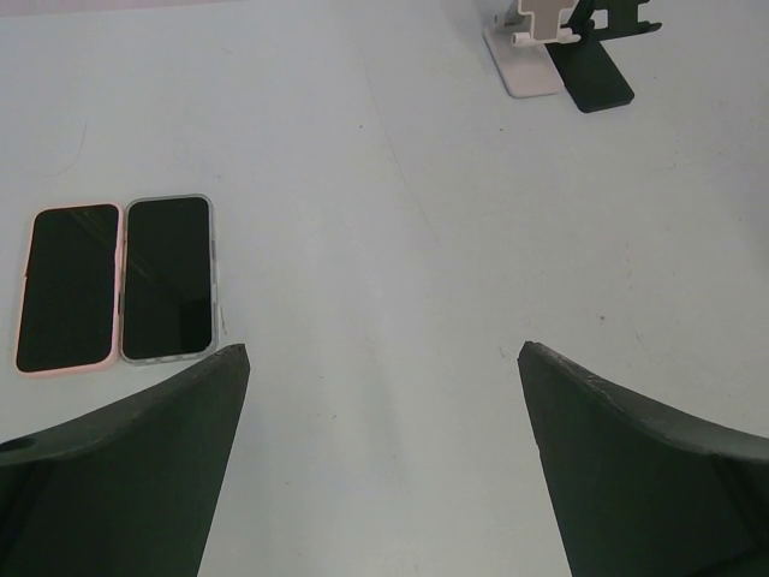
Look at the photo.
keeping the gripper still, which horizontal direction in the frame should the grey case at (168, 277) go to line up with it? Right.
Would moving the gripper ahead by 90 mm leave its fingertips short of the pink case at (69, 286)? Yes.
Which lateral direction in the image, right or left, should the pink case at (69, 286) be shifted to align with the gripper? Right.
